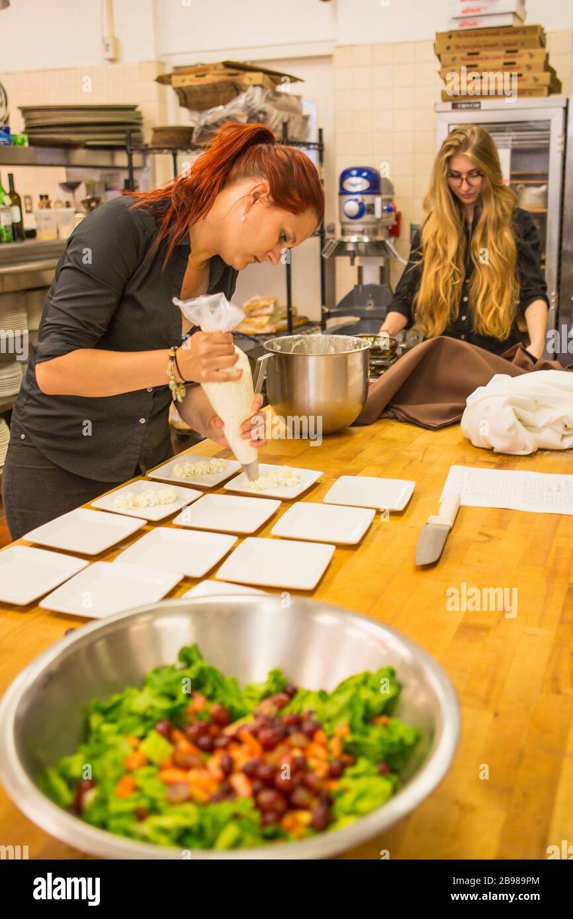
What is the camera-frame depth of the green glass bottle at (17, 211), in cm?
443.0
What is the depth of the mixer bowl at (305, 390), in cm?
209.4
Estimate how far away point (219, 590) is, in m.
1.29
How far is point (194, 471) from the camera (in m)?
1.85
